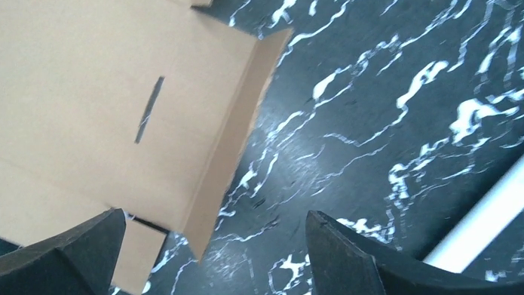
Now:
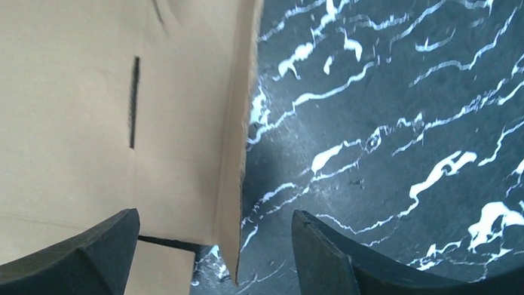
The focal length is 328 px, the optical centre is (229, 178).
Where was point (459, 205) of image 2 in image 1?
[440, 107]
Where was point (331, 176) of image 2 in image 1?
[330, 101]
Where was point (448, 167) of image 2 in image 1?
[425, 76]
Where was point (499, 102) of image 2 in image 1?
[455, 16]
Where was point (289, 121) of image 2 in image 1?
[289, 59]
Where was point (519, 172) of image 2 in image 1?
[481, 72]
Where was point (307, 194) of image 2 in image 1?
[313, 119]
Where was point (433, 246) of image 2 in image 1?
[425, 146]
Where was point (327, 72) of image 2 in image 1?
[313, 14]
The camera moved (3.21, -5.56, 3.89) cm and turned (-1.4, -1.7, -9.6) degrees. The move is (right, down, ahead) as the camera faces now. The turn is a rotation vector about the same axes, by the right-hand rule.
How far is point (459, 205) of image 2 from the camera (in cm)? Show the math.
Match in image 1: (440, 107)
Lens distortion: small
Corrected for the turn = (440, 107) rotated by (1.4, 1.7, 9.6) degrees = (465, 135)
Parallax in y = 135 - 205 = -70 px
Pixels from centre = 135 - 178 = -43 px
Depth = (focal length * move down - pixels from centre * move ahead) / parallax = (328 * (-5.56) - (-43) * 3.89) / (-70) = (-1823.68 - (-167.27)) / (-70) = -1656.41 / (-70) = 23.7 cm
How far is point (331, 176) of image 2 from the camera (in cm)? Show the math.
Match in image 1: (330, 101)
Lens distortion: small
Corrected for the turn = (330, 101) rotated by (1.4, 1.7, 9.6) degrees = (354, 111)
Parallax in y = 111 - 176 = -65 px
Pixels from centre = 111 - 178 = -67 px
Depth = (focal length * move down - pixels from centre * move ahead) / parallax = (328 * (-5.56) - (-67) * 3.89) / (-65) = (-1823.68 - (-260.63)) / (-65) = -1563.05 / (-65) = 24.0 cm
